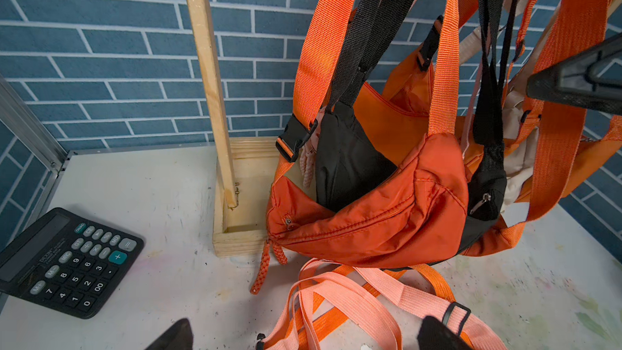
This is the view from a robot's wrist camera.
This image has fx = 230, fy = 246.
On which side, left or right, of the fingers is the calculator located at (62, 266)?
left
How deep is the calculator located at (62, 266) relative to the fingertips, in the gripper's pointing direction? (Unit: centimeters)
18.8 centimeters
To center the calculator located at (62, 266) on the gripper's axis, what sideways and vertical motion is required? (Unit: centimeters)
35.2 centimeters left, 15.5 centimeters down
